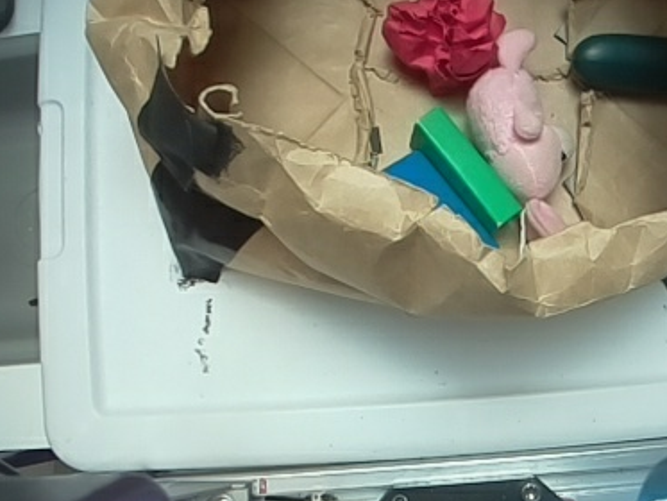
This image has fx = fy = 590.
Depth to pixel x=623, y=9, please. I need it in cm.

Roughly 27.9 centimeters.

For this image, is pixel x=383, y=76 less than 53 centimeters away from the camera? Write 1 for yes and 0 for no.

1

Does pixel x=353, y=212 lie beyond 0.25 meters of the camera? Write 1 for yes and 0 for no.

0

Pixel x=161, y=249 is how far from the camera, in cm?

Roughly 32.4 centimeters.

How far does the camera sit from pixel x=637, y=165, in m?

Roughly 0.268 meters.

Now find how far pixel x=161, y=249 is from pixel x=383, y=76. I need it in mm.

Roughly 147 millimeters.

